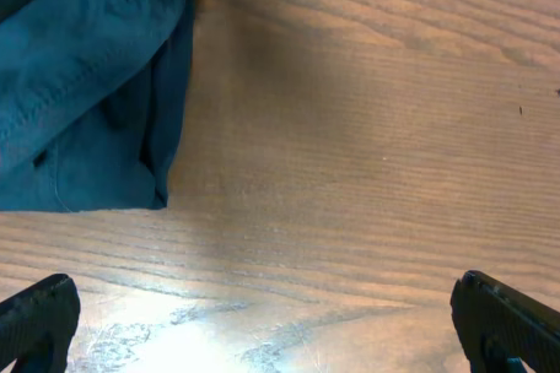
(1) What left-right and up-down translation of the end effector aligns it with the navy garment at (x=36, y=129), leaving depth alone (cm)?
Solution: Left by 10.1 centimetres; up by 0.5 centimetres.
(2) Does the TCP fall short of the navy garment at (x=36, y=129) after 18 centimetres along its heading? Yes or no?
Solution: No.
